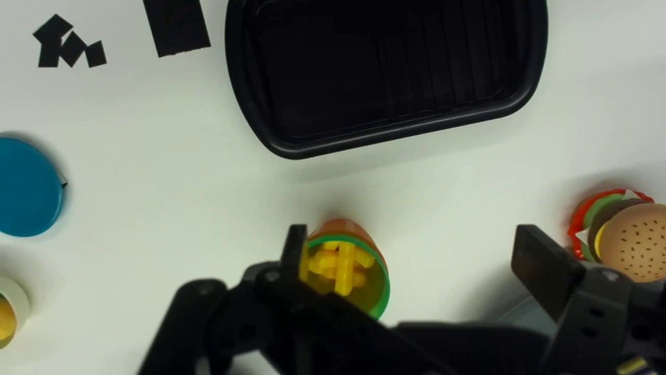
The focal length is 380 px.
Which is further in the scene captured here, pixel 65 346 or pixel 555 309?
pixel 65 346

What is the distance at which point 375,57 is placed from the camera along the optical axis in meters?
0.330

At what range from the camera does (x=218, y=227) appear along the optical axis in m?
0.374

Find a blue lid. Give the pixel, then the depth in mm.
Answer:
[25, 187], 364 mm

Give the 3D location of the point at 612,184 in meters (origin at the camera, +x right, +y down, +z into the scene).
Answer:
(0.250, -0.004, 0.345)

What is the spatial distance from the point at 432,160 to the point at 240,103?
17.7 centimetres

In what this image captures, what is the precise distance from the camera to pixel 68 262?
39.1 centimetres

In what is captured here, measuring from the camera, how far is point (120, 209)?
37.6 centimetres

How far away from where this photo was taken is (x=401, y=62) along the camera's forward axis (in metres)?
0.329

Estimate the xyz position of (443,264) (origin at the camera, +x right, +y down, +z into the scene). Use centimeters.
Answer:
(10.5, 7.3, 37.0)

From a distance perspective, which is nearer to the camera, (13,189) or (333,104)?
(333,104)

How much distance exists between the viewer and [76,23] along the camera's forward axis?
0.341 meters

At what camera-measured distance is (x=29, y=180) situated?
1.189 ft

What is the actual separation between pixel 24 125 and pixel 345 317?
412mm

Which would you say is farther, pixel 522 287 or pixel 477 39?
pixel 522 287

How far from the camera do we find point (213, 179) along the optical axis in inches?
14.34

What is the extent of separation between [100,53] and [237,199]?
0.585 ft

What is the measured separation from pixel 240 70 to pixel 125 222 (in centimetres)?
19.6
